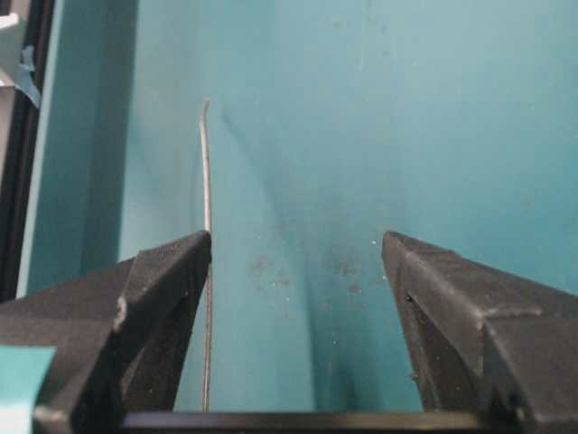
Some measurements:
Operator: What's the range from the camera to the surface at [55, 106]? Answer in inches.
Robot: about 9.5 in
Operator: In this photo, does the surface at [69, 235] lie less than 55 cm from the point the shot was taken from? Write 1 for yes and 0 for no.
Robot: 1
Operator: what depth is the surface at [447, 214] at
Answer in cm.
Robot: about 22.0 cm
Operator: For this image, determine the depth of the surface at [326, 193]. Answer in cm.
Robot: about 22.5 cm
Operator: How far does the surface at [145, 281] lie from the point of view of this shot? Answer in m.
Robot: about 0.109 m
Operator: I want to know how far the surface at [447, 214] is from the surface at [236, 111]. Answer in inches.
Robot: about 3.7 in
